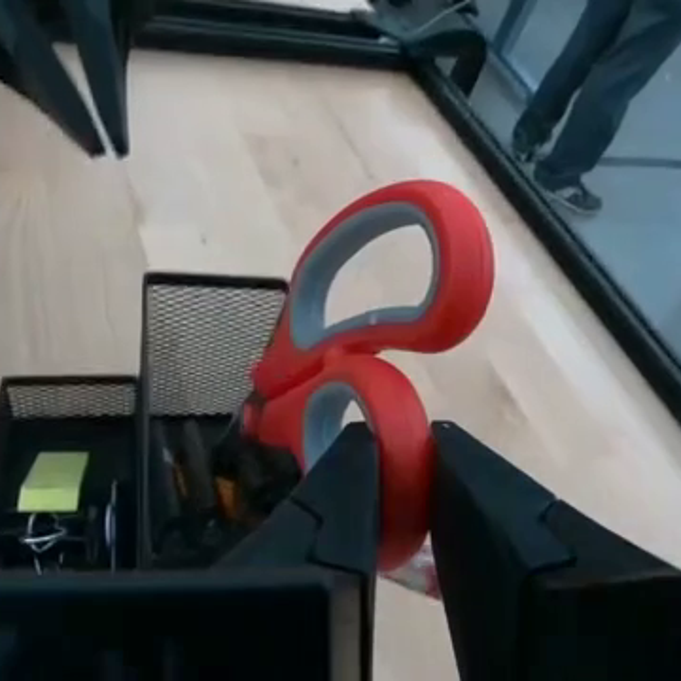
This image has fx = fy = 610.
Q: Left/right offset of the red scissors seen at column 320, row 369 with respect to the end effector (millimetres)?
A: 15 mm left.
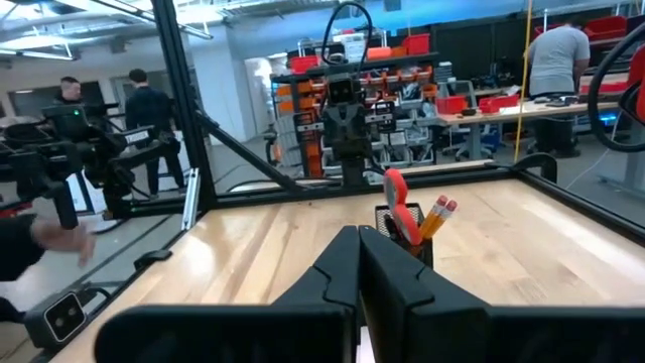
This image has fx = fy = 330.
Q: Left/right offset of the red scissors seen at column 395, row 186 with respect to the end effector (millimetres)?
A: 51 mm right.
